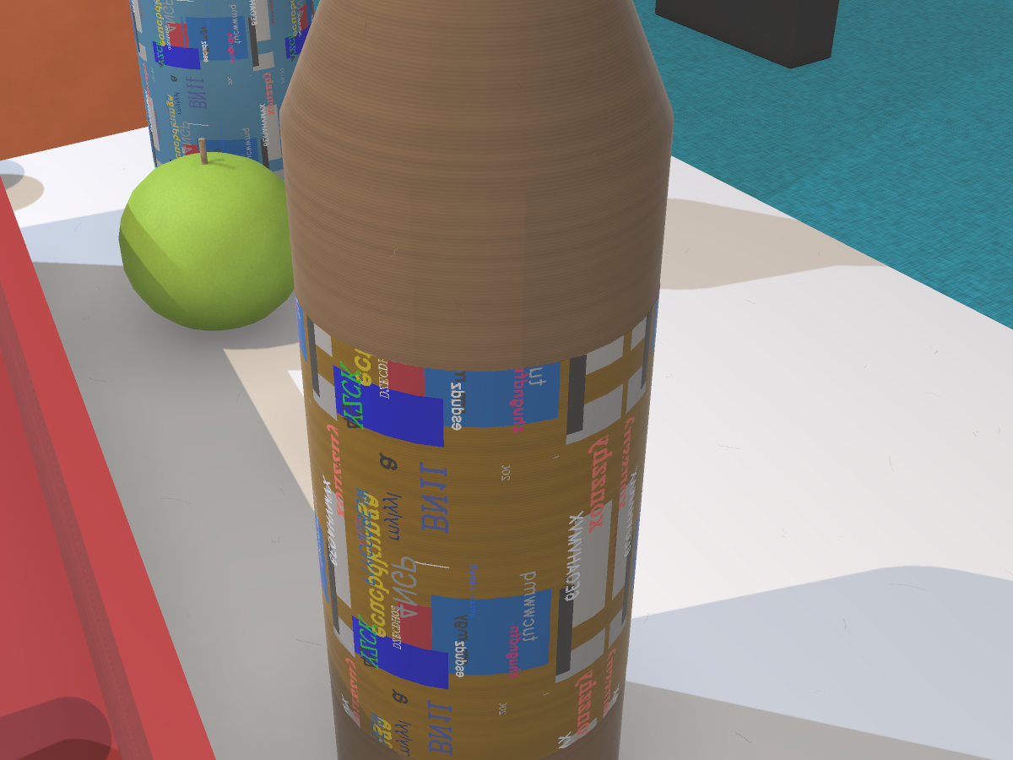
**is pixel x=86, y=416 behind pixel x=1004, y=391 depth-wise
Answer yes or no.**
No.

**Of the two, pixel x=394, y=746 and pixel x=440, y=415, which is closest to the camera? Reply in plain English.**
The nearer one is pixel x=440, y=415.

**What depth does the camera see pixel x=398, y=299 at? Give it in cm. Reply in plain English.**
Roughly 23.4 cm from the viewpoint.

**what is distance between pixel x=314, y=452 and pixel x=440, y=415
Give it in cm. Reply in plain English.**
That's roughly 4.4 cm.

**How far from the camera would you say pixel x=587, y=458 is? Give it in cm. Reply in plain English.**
Roughly 26.0 cm.

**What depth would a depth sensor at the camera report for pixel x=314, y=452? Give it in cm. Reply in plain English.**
It's about 27.8 cm away.

